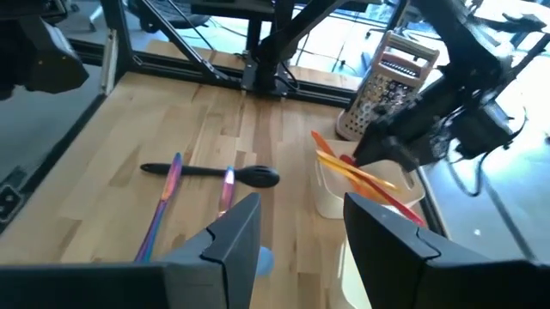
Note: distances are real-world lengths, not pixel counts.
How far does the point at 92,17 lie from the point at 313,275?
314.5 cm

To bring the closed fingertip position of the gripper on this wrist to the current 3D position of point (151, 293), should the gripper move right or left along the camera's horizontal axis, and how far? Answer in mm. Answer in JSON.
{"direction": "left", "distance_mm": 27}

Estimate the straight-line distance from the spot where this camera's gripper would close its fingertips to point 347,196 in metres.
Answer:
0.016

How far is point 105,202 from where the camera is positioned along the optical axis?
0.470m

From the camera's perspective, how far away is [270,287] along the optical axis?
16.85 inches

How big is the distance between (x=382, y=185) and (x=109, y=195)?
507 millimetres

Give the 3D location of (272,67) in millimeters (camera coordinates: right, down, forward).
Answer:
(-19, -224, 714)

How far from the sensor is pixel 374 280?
8.0 cm

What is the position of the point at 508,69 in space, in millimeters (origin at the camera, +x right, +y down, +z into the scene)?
(308, -116, 371)

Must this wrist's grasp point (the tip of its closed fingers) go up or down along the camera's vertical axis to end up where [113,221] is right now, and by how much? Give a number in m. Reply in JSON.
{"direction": "down", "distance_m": 0.091}

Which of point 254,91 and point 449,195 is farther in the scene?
point 449,195

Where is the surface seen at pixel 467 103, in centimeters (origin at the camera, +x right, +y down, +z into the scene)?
(27.0, -7.4, 39.8)

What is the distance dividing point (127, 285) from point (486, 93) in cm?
47.1

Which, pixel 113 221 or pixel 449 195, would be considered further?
pixel 449 195

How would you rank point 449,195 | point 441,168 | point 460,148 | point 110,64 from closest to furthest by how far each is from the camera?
1. point 460,148
2. point 110,64
3. point 449,195
4. point 441,168

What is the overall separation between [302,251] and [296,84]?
1.573 ft

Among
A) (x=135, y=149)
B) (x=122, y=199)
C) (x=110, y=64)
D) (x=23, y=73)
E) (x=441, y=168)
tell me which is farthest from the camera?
(x=441, y=168)

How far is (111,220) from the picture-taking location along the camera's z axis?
17.77 inches

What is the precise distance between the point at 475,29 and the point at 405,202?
0.301 m

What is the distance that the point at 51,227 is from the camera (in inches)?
16.75

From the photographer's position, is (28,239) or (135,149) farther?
(135,149)

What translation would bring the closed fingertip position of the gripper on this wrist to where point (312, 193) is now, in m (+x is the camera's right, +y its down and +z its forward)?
(0.055, 0.061, 0.458)

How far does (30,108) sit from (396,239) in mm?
756

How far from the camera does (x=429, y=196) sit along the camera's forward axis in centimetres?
60.7

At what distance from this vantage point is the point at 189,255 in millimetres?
59

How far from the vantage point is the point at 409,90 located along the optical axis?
56.9 cm

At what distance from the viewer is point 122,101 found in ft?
2.105
